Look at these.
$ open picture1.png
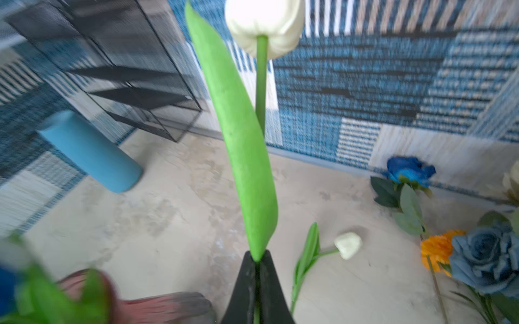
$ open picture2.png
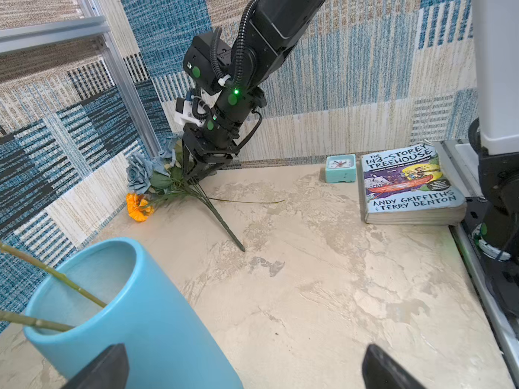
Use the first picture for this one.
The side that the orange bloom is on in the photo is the right.
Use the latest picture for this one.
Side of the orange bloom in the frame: left.
